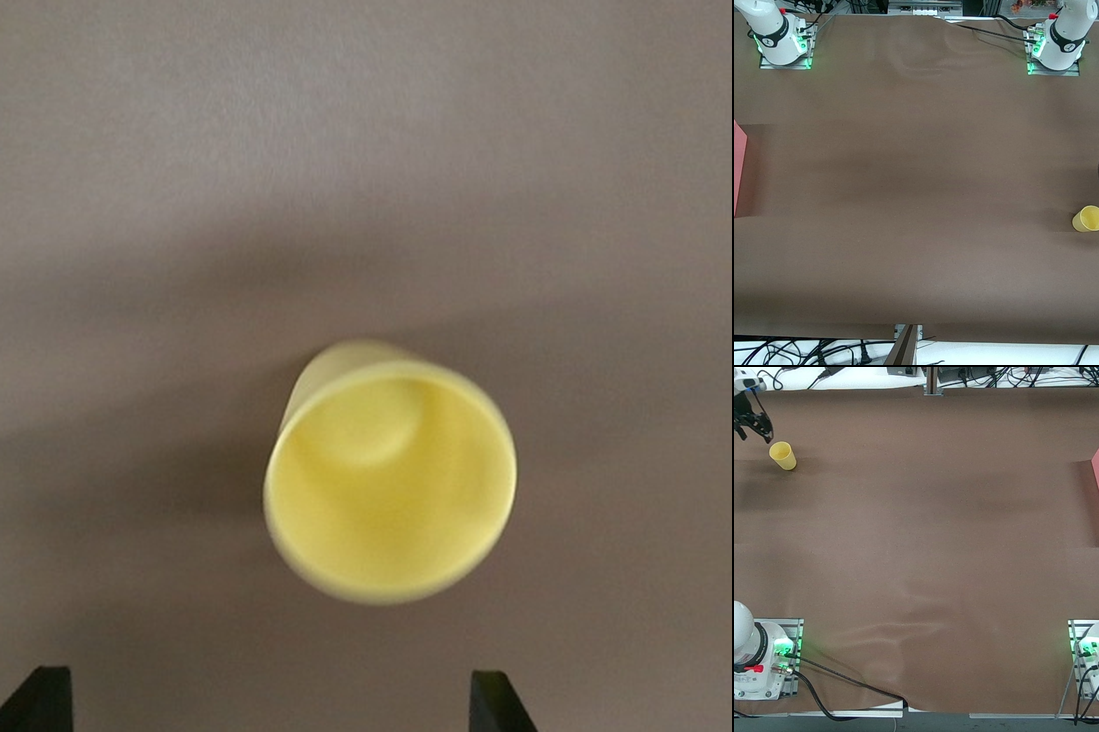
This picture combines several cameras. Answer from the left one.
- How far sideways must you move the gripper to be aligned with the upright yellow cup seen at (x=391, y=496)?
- 4.0 cm to the right
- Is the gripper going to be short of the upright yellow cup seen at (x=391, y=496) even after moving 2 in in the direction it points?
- Yes
